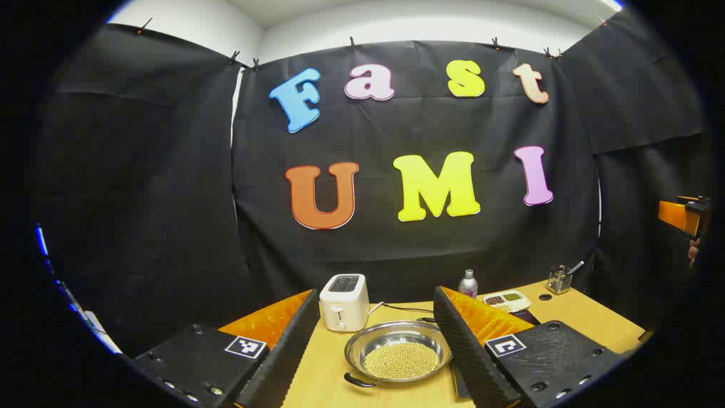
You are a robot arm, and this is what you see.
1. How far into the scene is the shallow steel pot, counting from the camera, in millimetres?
Its depth is about 463 mm.
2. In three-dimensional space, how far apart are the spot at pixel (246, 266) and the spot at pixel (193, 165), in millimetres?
About 549 mm, straight-line.
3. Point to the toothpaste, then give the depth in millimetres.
The camera can't see the toothpaste from here.
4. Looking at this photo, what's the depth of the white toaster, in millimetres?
That's 575 mm.
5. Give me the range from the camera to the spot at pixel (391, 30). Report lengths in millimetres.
Estimated at 945 mm.
